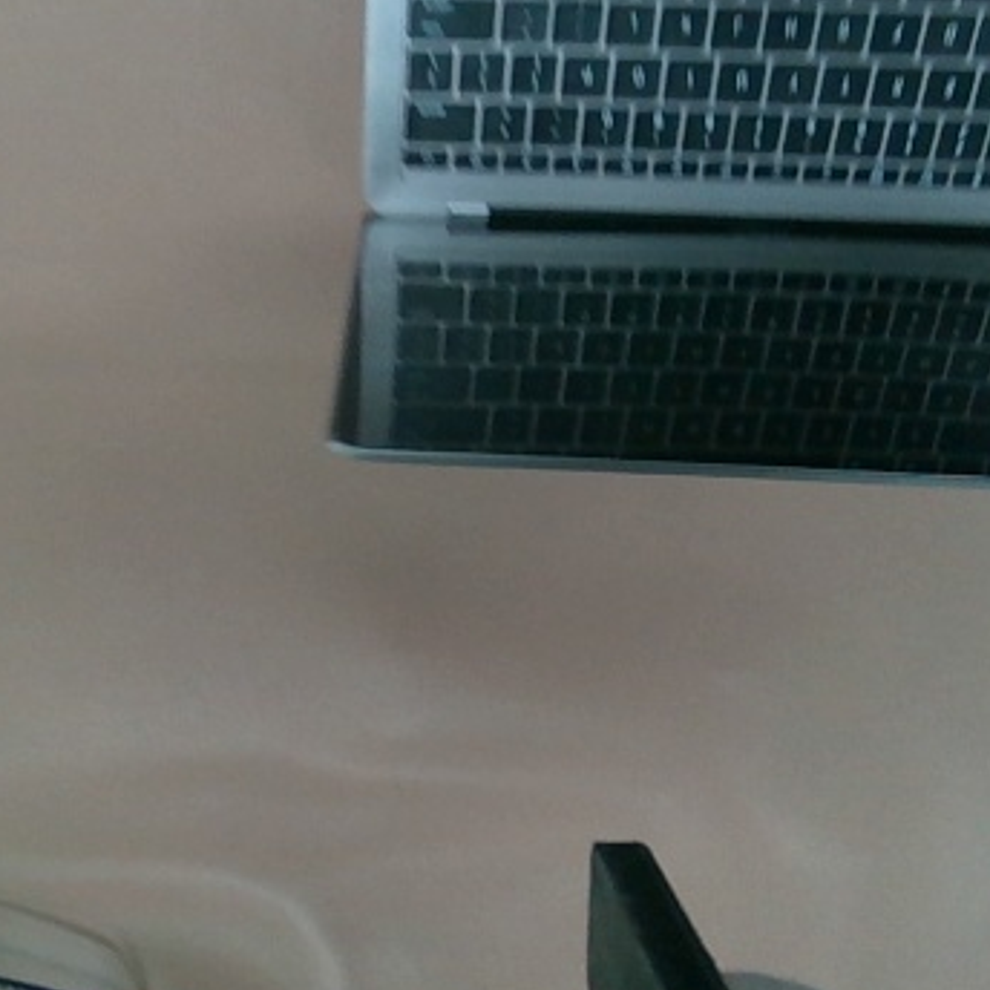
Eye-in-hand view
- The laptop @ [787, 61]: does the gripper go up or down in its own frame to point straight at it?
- up
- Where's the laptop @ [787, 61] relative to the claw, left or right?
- right
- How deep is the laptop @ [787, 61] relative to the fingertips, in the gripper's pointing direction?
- ~25.5 centimeters
